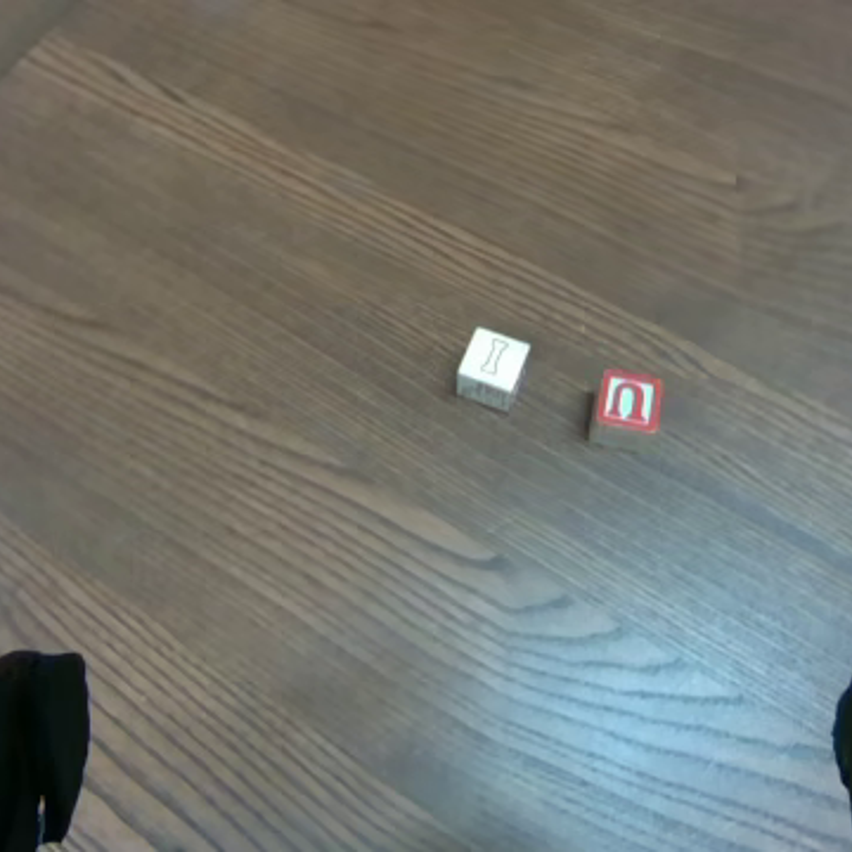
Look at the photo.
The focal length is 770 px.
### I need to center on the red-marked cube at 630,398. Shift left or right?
right

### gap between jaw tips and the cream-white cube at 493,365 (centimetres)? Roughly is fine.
31cm

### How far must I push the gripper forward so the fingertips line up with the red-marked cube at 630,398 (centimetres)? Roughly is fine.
28cm

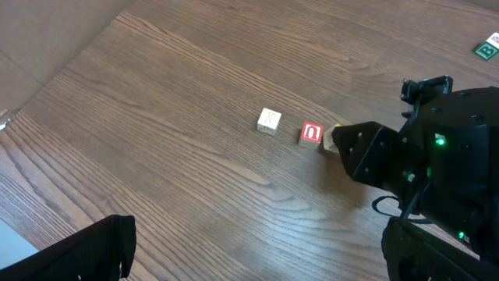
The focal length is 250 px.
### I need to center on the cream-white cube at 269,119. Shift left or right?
right

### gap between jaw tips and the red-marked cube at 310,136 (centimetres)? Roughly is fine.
31cm

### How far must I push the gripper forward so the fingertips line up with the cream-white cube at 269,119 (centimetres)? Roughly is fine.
30cm

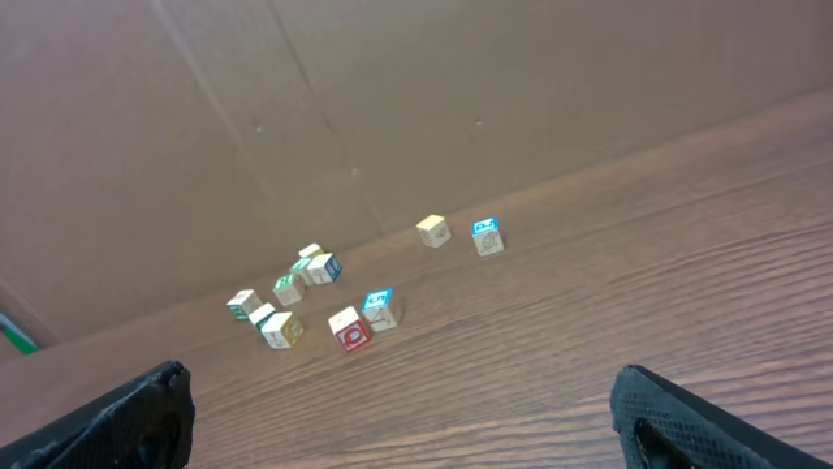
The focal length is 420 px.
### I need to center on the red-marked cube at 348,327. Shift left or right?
left

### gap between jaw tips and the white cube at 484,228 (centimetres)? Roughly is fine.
39cm

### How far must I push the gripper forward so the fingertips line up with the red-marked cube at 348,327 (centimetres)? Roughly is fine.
27cm

